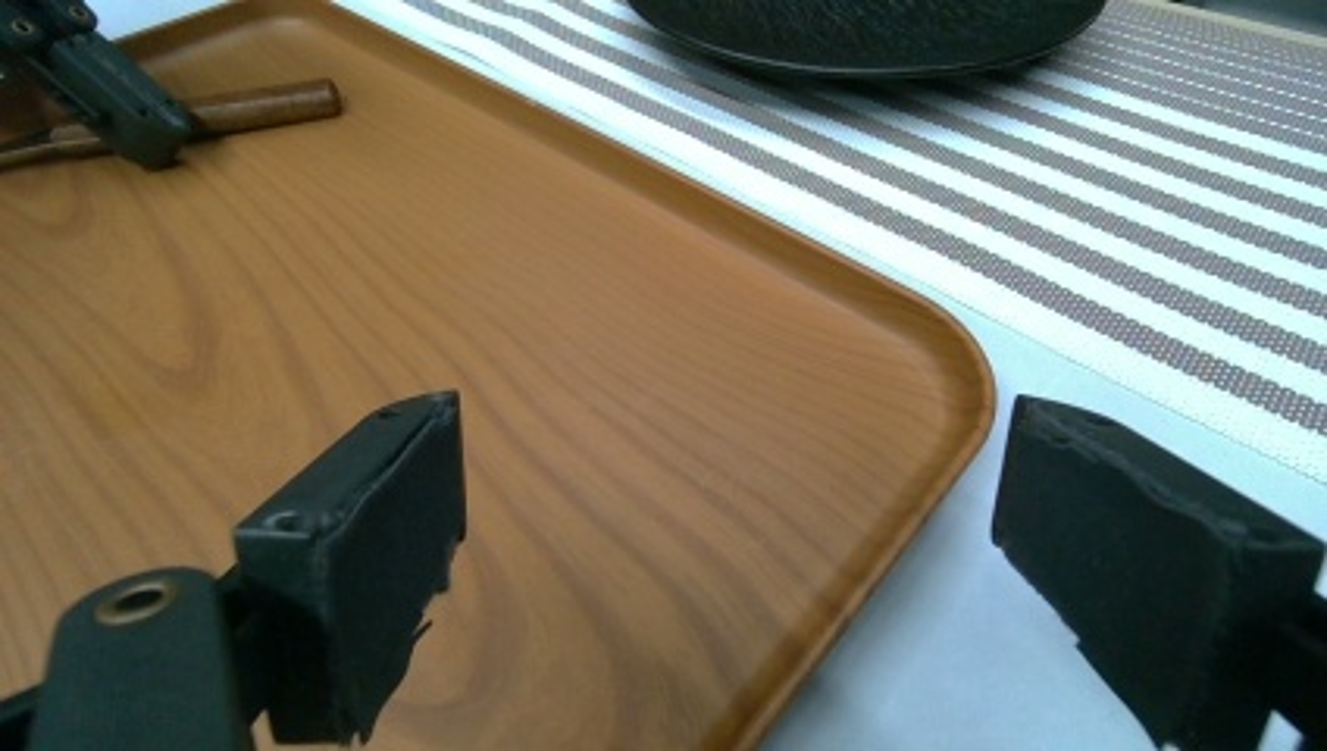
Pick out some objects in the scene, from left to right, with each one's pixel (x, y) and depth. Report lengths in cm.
brown wooden tray: [699, 436]; 16.8 cm
striped placemat: [1143, 201]; 22.7 cm

